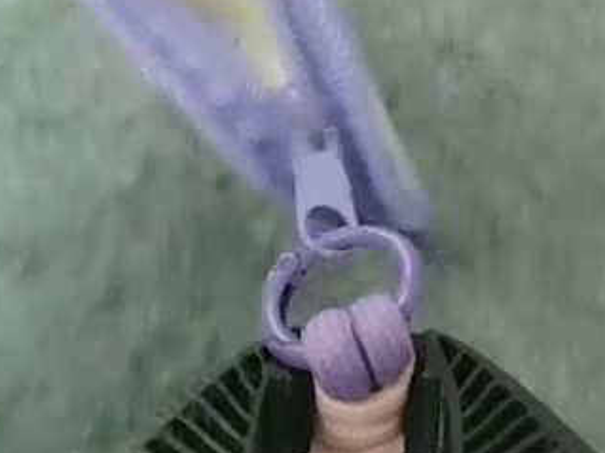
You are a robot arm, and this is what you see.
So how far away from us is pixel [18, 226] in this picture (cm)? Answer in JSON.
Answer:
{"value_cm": 32.7}
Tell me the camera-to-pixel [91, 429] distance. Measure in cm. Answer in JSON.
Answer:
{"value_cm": 29.6}
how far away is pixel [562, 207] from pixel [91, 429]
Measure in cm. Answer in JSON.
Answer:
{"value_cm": 18.3}
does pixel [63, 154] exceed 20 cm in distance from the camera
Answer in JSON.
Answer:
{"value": true}
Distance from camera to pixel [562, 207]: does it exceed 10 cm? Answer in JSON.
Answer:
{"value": true}
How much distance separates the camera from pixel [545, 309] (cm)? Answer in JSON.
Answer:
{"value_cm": 30.1}
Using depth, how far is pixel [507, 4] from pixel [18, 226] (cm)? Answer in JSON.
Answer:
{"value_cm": 21.2}
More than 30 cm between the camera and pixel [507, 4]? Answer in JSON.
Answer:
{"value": true}
